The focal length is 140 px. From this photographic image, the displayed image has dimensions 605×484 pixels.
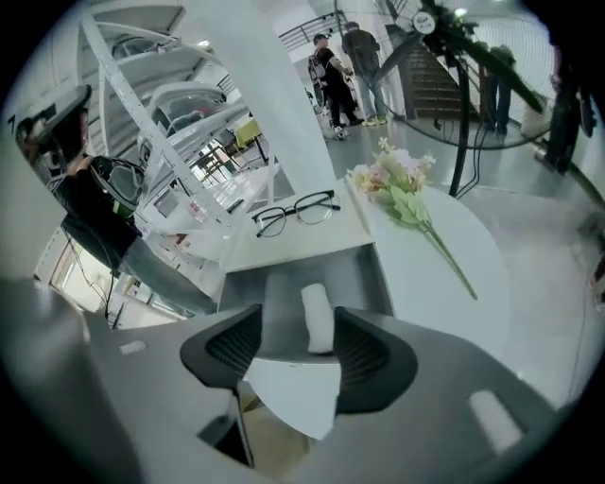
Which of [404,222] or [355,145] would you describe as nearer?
[404,222]

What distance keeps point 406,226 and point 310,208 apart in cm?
17.6

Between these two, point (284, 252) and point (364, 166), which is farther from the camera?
point (364, 166)

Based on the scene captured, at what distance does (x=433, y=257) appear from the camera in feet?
0.575

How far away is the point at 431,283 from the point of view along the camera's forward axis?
0.521 feet

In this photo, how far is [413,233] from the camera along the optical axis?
8.26 inches

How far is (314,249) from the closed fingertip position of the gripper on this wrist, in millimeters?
103

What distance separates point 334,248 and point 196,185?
502mm

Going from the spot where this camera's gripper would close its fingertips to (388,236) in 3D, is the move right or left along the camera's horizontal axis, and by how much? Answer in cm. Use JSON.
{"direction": "right", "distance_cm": 15.8}

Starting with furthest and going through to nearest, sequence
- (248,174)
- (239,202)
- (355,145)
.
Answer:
1. (355,145)
2. (248,174)
3. (239,202)

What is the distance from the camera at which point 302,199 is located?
25.8 cm

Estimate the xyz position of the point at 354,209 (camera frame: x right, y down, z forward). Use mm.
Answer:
(80, -46, 209)

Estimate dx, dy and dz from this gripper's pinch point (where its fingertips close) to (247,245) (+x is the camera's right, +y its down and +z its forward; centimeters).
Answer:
(-9.5, -4.2, 15.2)

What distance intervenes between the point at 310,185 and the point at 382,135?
153.1 centimetres

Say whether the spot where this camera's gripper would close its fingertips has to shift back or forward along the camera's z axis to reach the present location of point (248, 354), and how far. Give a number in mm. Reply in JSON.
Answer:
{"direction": "back", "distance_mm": 34}

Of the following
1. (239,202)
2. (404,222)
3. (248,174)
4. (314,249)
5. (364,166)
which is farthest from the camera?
(248,174)

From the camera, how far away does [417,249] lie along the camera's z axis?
0.194 meters

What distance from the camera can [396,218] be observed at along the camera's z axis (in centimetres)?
24.0

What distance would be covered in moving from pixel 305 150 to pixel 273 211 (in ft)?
1.943

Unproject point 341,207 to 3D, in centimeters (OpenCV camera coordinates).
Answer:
(6.4, -5.1, 22.1)

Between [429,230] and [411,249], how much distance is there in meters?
0.049

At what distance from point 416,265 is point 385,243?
0.202 ft

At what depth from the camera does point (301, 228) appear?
0.229 m

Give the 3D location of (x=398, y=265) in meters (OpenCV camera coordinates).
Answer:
(0.149, 0.040, 0.194)

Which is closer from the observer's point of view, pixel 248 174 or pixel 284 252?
pixel 284 252

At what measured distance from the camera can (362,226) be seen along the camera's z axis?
0.613ft

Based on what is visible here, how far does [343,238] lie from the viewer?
19.0 centimetres
